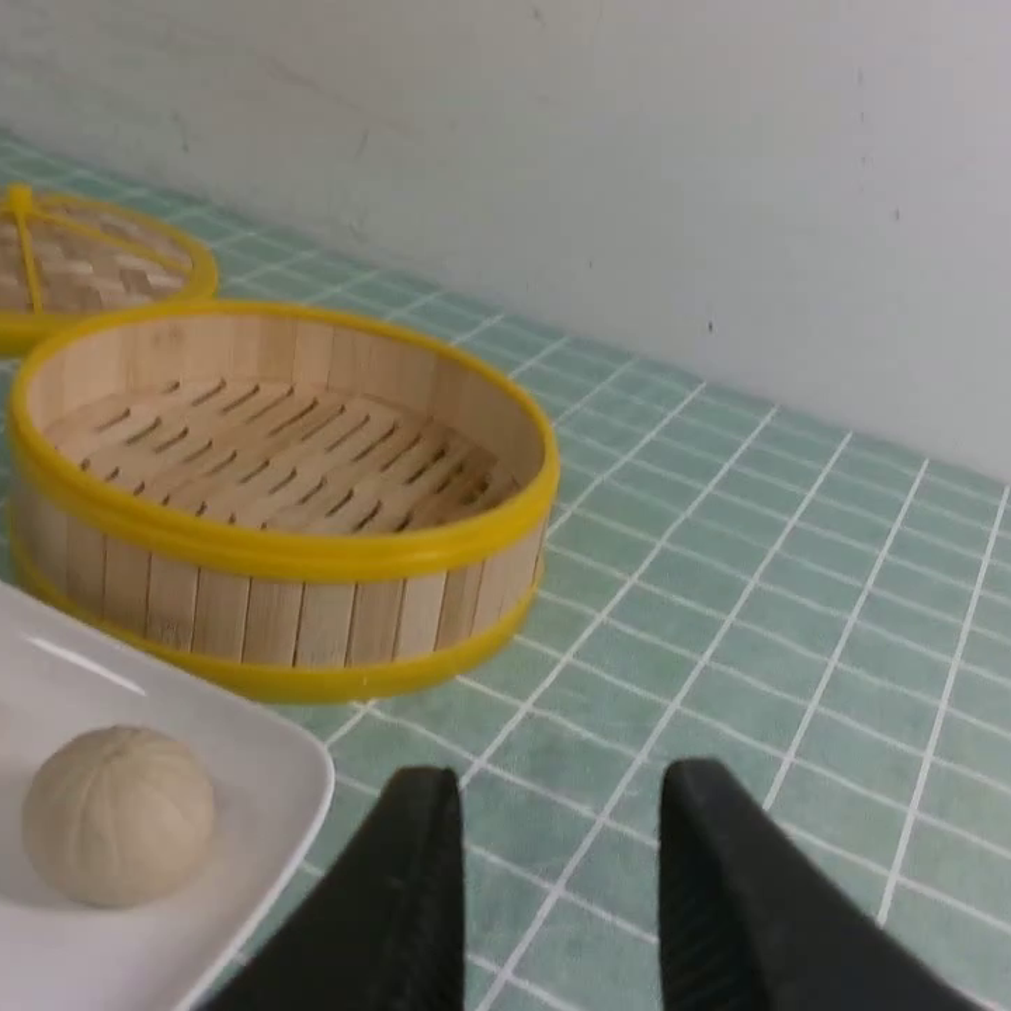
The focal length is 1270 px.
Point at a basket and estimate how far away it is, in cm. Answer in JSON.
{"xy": [285, 465], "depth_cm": 56.9}
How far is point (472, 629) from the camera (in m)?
0.495
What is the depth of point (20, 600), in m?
0.458
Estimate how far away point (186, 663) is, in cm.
46.1
